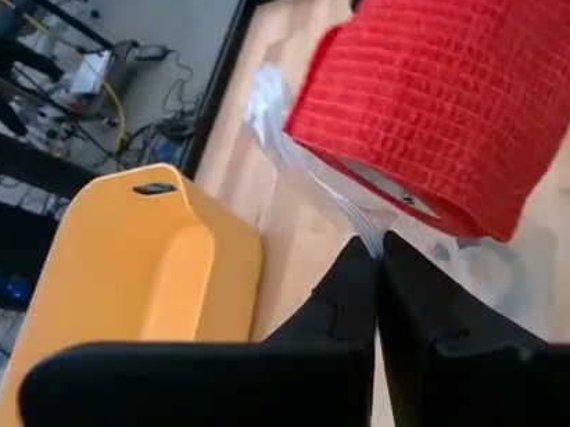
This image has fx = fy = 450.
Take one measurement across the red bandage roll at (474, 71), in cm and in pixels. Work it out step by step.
Real size: about 4.9 cm
Edge pixels: (357, 10), (569, 122)
Size in the image = sqrt((569 - 357)^2 + (122 - 10)^2) = 240 px
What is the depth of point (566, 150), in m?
0.32
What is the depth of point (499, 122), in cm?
8.5
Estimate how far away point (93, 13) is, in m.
3.87
